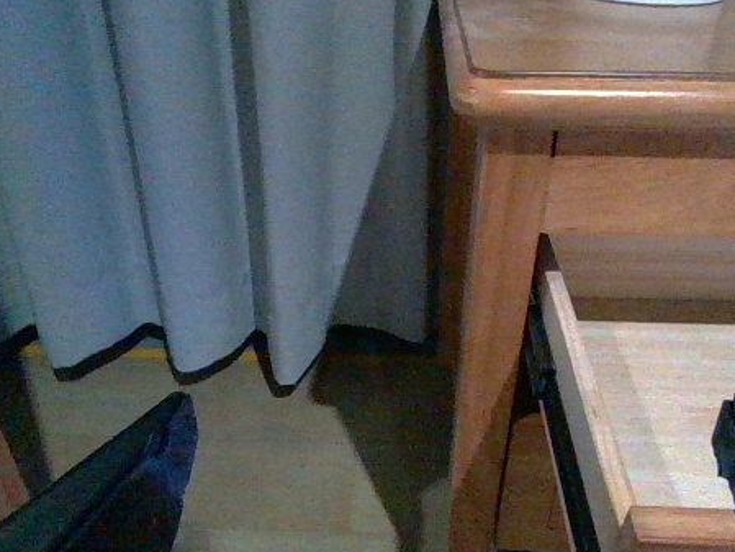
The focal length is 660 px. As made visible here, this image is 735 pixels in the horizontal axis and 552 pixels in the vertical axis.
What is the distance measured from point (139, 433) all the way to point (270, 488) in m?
0.690

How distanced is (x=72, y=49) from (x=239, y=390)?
0.449 m

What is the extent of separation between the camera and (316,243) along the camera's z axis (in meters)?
0.771

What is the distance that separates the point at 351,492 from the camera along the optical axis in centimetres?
73.1

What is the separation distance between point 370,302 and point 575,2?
0.473 m

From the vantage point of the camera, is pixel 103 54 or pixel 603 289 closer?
pixel 603 289

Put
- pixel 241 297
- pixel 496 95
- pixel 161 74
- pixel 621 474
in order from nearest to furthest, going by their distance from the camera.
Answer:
1. pixel 621 474
2. pixel 496 95
3. pixel 161 74
4. pixel 241 297

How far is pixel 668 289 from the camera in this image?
40.9cm

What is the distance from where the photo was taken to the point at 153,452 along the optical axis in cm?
8.6

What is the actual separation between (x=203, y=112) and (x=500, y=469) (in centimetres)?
46.6

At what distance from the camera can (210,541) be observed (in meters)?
0.682

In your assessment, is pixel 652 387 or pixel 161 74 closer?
pixel 652 387

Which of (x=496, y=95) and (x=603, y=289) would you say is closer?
(x=496, y=95)

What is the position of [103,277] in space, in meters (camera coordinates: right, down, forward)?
(-0.325, 0.002, 0.819)

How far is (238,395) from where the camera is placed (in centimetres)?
86.6

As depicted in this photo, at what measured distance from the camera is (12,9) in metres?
0.617

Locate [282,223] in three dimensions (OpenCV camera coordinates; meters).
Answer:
(-0.094, -0.058, 0.735)

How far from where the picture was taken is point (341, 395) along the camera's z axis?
2.826 feet

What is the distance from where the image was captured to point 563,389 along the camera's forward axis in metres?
0.299

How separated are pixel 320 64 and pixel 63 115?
277mm

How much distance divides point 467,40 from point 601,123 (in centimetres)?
10.0

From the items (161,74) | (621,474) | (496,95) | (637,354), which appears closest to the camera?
(621,474)

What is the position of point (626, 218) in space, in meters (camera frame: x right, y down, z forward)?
(0.140, -0.031, 0.348)
